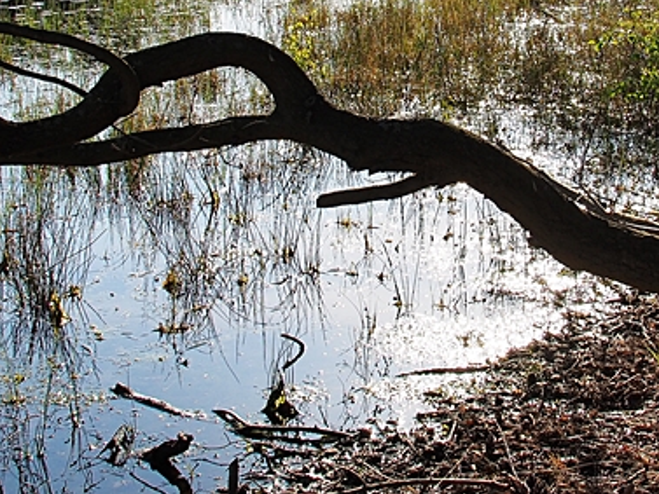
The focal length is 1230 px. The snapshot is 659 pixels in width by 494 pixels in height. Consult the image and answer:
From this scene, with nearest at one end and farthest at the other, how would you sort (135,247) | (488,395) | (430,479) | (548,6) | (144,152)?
(144,152), (430,479), (488,395), (135,247), (548,6)

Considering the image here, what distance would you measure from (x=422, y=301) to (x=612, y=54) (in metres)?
6.38

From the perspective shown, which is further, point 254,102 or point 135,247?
point 254,102

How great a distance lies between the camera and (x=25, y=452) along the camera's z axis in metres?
5.77

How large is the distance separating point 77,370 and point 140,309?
0.89 meters

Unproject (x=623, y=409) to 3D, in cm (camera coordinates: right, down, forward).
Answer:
(139, 77, 584)

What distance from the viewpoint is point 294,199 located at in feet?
30.1

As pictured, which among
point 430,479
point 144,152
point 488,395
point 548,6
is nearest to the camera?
point 144,152

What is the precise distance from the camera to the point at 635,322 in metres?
6.86

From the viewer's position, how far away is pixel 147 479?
219 inches

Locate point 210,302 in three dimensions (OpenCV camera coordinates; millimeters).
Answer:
(-706, 329, 7521)

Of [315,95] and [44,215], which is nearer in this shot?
[315,95]

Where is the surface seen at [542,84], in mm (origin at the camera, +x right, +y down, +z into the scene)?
(2131, -1622, 12133)

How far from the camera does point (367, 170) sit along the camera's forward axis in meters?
3.55

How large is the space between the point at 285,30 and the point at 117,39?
6.88ft

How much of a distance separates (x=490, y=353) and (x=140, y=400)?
6.10 feet

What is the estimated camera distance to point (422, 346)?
6829 mm

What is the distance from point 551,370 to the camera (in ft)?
20.8

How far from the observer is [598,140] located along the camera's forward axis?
10492mm

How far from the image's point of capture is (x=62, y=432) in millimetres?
5991

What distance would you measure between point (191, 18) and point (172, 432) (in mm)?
10904

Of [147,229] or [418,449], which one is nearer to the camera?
[418,449]

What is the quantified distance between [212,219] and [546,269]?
2.46 meters
